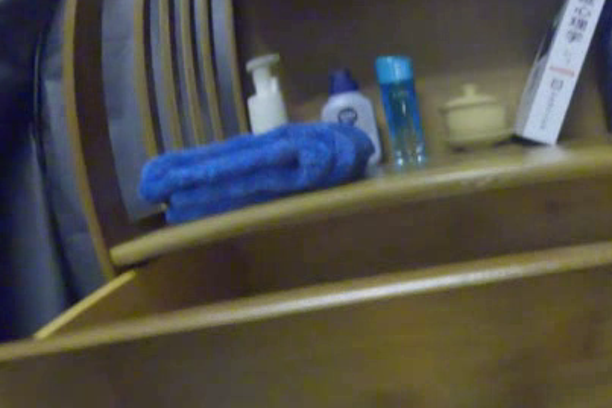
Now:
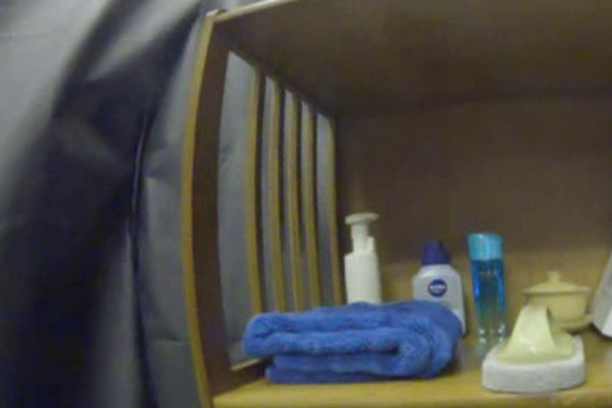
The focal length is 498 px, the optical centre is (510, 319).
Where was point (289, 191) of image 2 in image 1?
[185, 48]
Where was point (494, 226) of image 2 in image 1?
[402, 51]
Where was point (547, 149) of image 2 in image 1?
out of view
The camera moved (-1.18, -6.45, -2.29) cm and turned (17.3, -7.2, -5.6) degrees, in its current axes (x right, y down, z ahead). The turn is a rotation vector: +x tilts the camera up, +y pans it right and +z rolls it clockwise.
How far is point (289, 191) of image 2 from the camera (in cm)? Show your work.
Same point in image 1: (185, 48)
Lens distortion: too large to triangulate
Depth: about 51.4 cm
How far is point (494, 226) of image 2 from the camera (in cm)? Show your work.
Same point in image 1: (402, 51)
Lens distortion: too large to triangulate
Depth: about 67.1 cm
